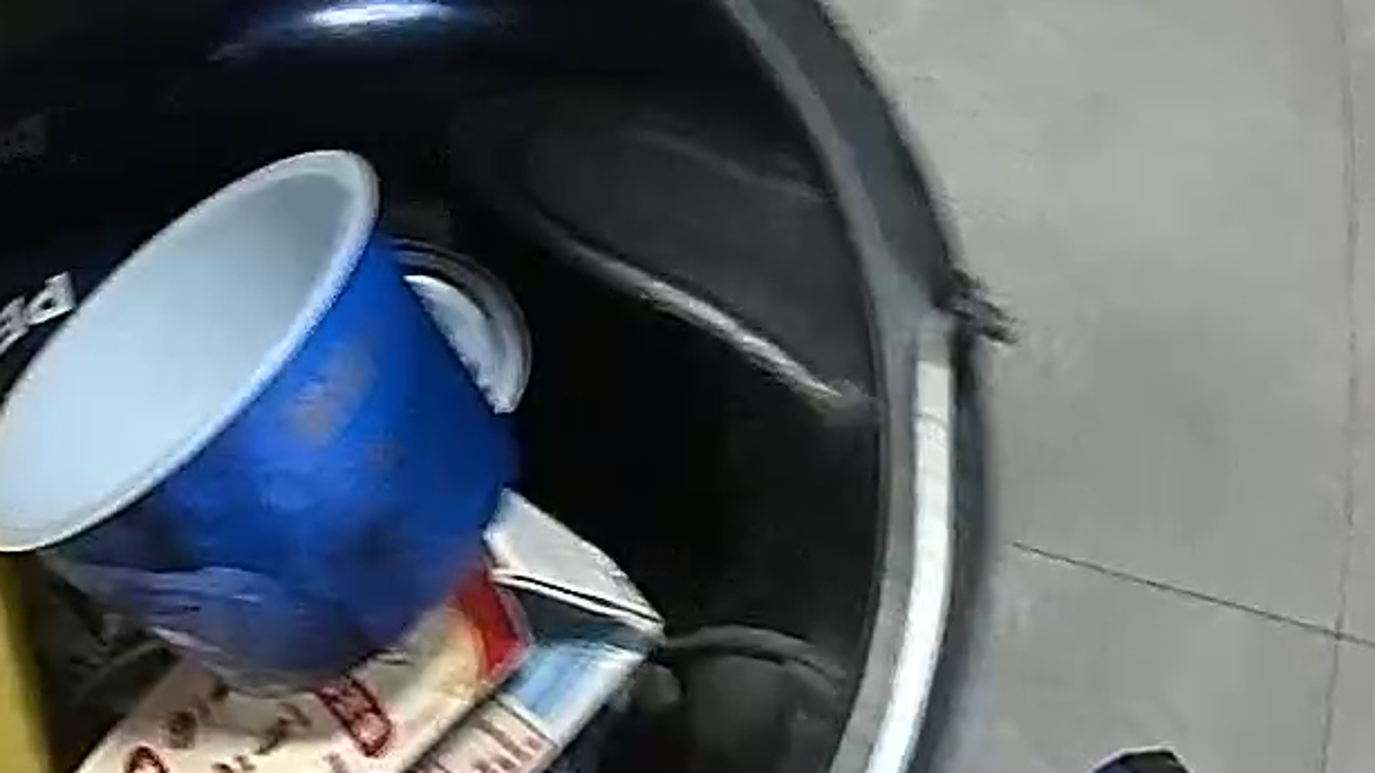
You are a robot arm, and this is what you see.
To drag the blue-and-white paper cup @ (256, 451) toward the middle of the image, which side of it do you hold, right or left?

right

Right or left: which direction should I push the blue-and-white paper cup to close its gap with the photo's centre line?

right

